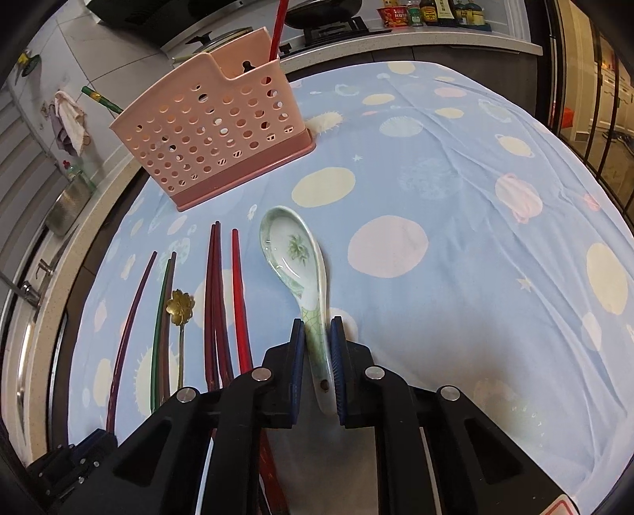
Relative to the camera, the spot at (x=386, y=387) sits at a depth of 6.5cm.
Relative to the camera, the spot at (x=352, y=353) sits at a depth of 8.6cm.
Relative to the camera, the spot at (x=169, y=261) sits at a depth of 20.8cm.
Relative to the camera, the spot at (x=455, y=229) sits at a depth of 13.1cm.
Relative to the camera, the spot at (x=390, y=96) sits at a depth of 26.6cm.
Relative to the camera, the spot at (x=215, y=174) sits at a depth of 23.1cm.
